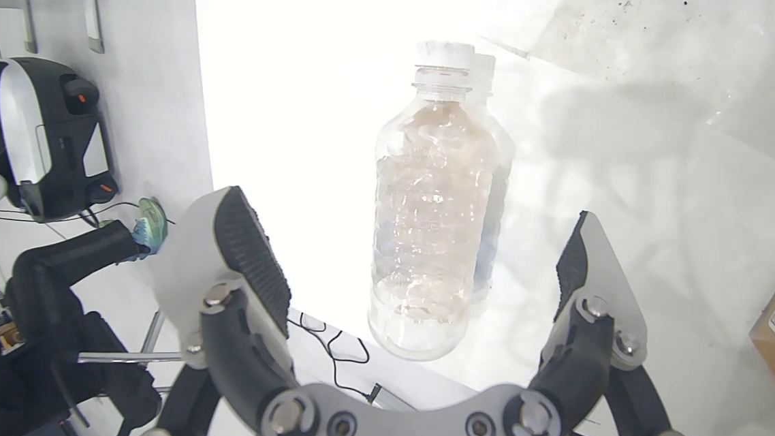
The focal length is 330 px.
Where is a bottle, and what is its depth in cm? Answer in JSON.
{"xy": [436, 154], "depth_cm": 16.5}
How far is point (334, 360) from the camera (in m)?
1.321
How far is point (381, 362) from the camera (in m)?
1.225
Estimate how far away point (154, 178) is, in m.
1.382
